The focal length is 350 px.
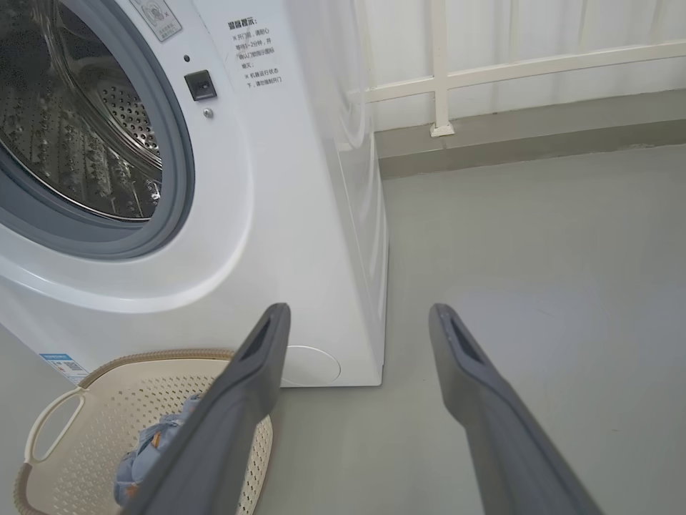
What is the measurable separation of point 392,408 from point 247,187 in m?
0.371

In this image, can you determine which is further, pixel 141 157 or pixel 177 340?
pixel 141 157

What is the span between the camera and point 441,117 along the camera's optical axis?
39.93 inches

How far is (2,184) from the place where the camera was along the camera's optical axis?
0.413m

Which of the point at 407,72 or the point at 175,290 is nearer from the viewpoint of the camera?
the point at 175,290

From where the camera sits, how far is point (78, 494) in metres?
0.447

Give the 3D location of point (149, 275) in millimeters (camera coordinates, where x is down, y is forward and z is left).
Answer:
(22, 448, 244)

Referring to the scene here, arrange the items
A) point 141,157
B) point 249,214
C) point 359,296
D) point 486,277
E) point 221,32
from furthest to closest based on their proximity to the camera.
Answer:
point 486,277, point 141,157, point 359,296, point 249,214, point 221,32

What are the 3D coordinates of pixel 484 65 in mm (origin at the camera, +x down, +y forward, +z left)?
(-540, 981, -398)

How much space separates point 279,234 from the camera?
359 millimetres

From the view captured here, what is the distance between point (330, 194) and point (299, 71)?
0.341ft

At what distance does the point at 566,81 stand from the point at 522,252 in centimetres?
69.5

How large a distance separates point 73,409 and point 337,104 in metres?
0.537

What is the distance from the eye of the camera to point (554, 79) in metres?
1.046

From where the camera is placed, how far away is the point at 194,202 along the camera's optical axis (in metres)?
0.369

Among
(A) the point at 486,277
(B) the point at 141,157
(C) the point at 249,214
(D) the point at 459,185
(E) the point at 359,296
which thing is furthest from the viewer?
(D) the point at 459,185

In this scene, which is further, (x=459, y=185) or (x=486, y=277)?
(x=459, y=185)

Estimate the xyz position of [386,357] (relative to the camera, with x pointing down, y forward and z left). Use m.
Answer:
(0.164, 0.580, -0.070)

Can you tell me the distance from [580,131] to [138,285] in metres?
1.085

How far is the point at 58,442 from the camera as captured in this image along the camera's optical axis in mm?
449

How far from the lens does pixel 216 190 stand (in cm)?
35.6

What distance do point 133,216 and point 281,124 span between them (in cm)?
29.5

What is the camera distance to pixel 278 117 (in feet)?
0.936
